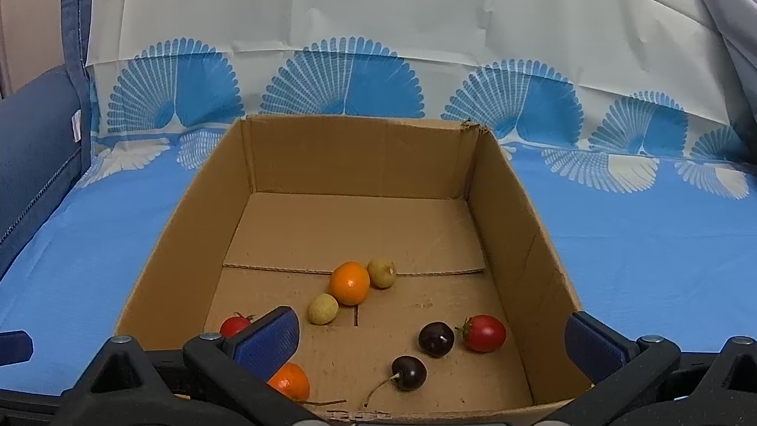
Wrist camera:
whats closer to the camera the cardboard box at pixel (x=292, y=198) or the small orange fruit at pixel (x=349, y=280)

the small orange fruit

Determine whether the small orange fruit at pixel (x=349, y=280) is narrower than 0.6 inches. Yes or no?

no

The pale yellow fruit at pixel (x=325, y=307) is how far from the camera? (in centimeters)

33.3 centimeters

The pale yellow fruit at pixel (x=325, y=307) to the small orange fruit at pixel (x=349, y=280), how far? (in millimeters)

33 millimeters

